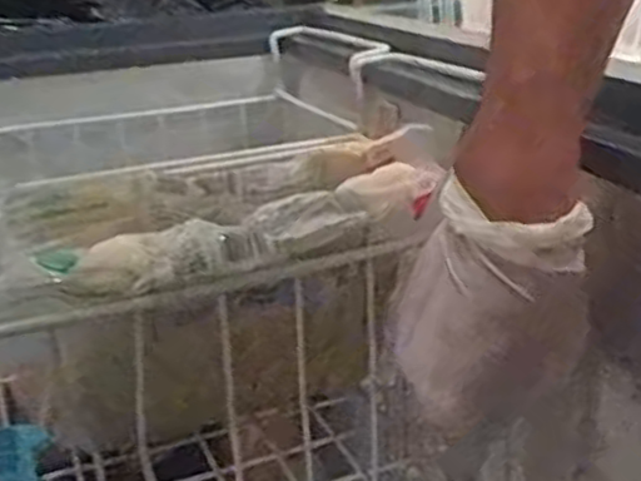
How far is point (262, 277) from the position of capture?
1.250ft

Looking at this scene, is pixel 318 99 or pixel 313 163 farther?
pixel 318 99

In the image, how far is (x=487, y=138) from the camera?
1.080 feet

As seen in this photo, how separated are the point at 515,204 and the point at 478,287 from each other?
1.39 inches

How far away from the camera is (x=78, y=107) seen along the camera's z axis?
0.73 metres

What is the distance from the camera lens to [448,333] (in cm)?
35.3

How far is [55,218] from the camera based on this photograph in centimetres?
37.7

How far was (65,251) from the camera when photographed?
37.1 centimetres

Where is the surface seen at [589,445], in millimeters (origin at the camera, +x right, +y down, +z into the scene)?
(123, 94, 396)

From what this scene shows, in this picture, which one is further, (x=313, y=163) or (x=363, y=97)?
(x=363, y=97)

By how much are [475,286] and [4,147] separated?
518 millimetres

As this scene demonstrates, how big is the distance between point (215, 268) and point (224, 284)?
1.3 centimetres

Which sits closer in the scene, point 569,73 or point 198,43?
point 569,73

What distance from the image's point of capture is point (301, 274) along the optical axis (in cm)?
39.2

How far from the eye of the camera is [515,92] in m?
0.33

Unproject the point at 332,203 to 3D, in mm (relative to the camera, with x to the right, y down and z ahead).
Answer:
(5, -16, 386)

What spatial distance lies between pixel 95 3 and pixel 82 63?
269 millimetres

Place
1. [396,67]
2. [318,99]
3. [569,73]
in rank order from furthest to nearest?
[318,99]
[396,67]
[569,73]

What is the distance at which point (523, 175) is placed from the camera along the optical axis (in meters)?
0.33

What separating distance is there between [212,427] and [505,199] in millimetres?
267

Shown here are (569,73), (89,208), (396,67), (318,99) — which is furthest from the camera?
(318,99)

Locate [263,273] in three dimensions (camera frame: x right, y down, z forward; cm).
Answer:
(-2.5, 1.5, 38.0)

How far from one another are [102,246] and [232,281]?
2.25 inches
